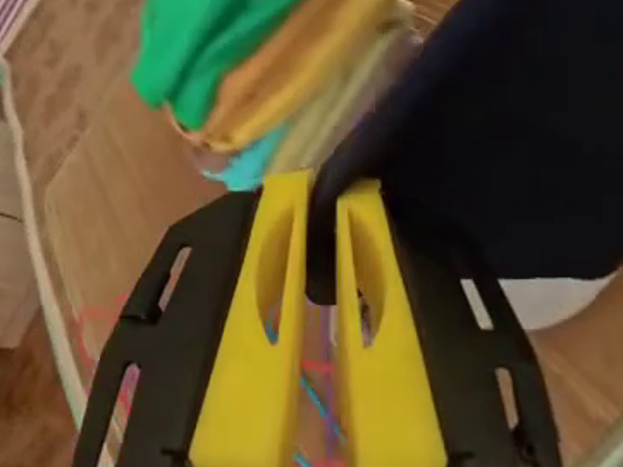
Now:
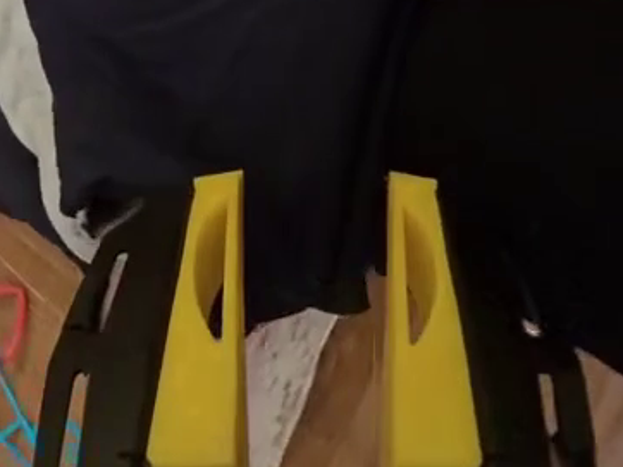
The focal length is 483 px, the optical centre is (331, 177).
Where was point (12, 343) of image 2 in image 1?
hidden
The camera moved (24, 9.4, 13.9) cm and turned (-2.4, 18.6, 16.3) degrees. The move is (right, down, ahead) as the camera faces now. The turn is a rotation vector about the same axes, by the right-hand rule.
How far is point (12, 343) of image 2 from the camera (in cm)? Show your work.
Same point in image 1: hidden, so can't triangulate
Depth ~ 29.9 cm
